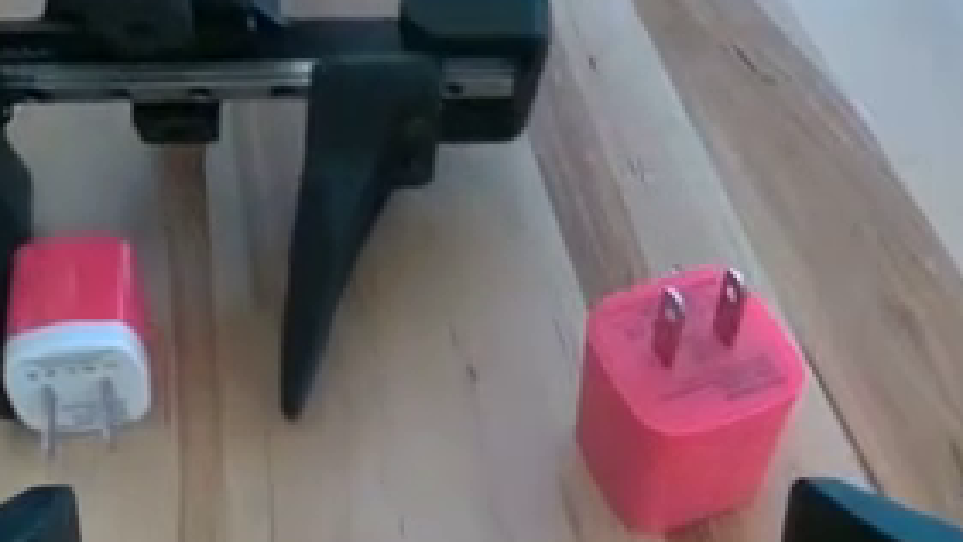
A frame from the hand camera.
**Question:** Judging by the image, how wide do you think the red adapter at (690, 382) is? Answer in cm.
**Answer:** 4.6

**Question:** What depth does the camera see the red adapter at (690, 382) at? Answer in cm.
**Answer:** 20.2

